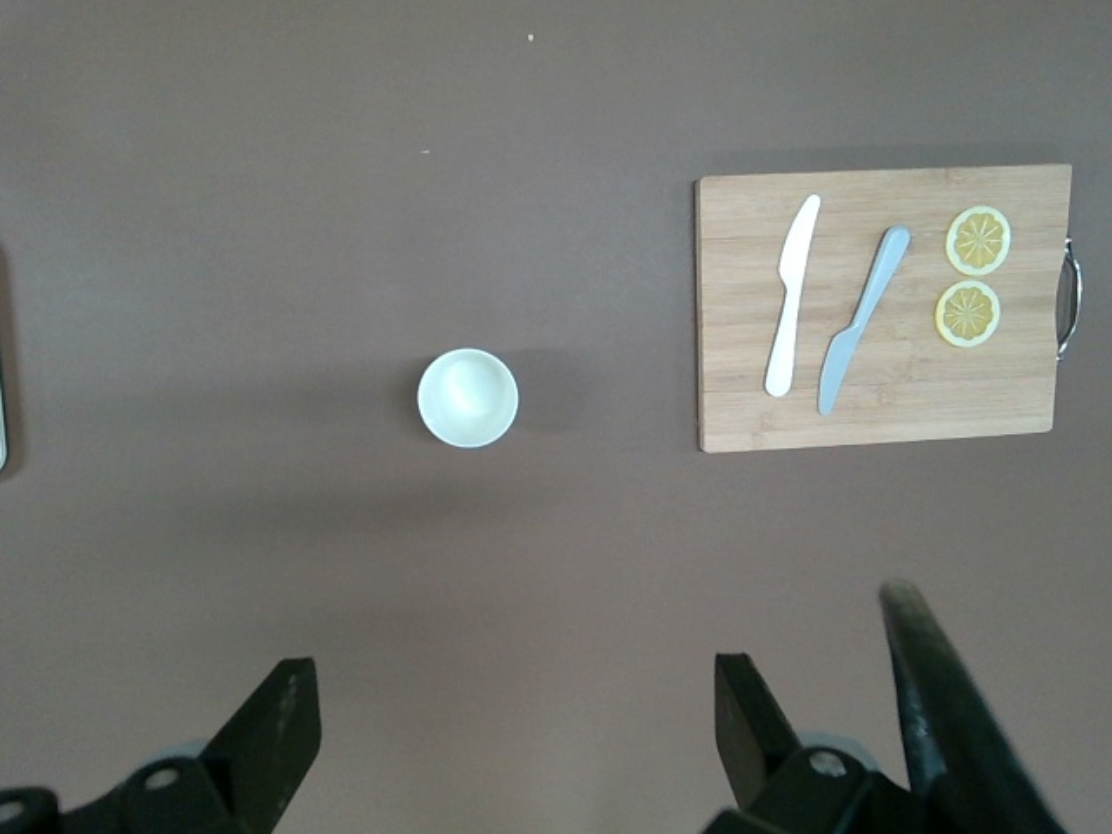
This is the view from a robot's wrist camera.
Q1. For the wooden cutting board seen at x=913, y=386 to reach the location of the grey knife seen at x=893, y=244, what distances along the camera's left/right, up/down and forward/back are needed? (Unit: meters) Use signs: + is right and up and forward. Answer in JSON.
A1. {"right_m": -0.029, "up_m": 0.122, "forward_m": -0.024}

Q2. How far should the wooden cutting board seen at x=913, y=386 move left/right, up/down and forward/back, in the camera's frame, to reach where the white knife seen at x=796, y=244 is? (Unit: meters) Positive means right and up and forward. Answer in JSON.
A2. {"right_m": -0.115, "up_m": 0.121, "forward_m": -0.028}

Q3. Does the wooden cutting board seen at x=913, y=386 have a width larger than 0.5 m? Answer in JSON.
A3. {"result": false}

